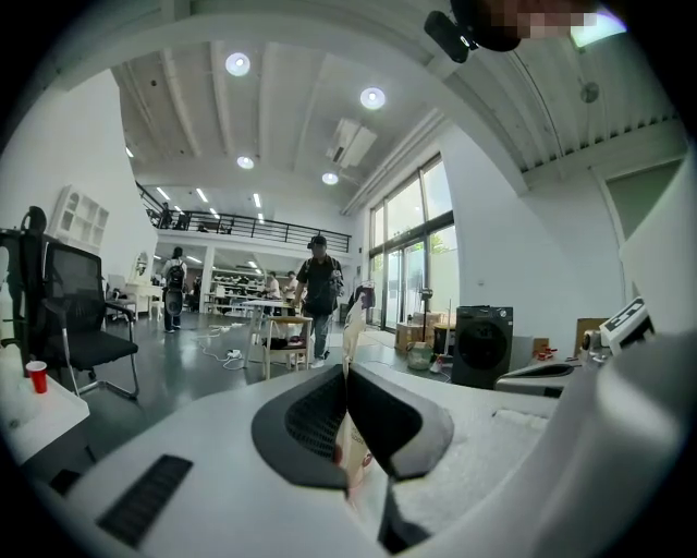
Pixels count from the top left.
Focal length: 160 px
<question>In this picture, how far from the camera is the surface at (396, 167)?</question>
<answer>3.91 metres</answer>
<question>what's the real distance the surface at (374, 359) to the surface at (406, 331)</question>
<answer>0.76 metres</answer>
<question>Given the surface at (361, 241) and the surface at (403, 350), return the one farther from the camera.</question>
<answer>The surface at (361, 241)</answer>
<question>checking depth order, the surface at (406, 331) or the surface at (462, 375) nearer the camera?</question>
<answer>The surface at (462, 375)</answer>
<question>Is the surface at (295, 204) at a shallower depth than the surface at (374, 359)?</question>
<answer>Nope</answer>
<question>So how far is the surface at (295, 204) from the surface at (462, 375)?</question>
<answer>6.86 metres</answer>
